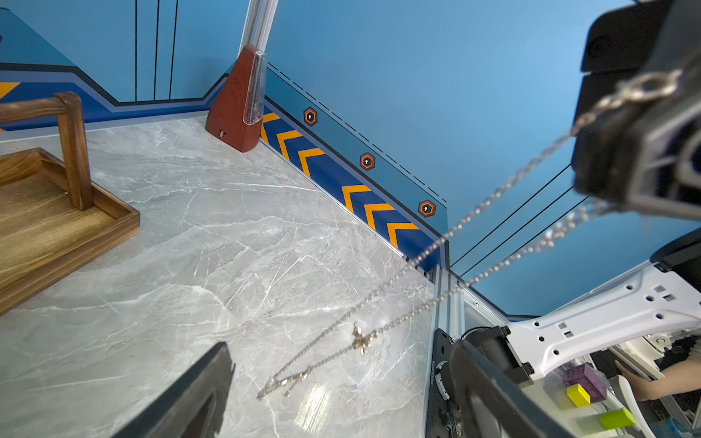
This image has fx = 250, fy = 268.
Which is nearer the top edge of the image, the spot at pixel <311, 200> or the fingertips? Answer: the spot at pixel <311, 200>
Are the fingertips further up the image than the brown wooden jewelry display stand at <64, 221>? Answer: no
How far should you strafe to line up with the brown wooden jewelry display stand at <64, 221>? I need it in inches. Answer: left by 13.9 in
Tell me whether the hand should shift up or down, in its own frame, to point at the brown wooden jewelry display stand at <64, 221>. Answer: down
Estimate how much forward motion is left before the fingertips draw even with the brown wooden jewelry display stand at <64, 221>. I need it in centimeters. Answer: about 21.2 cm
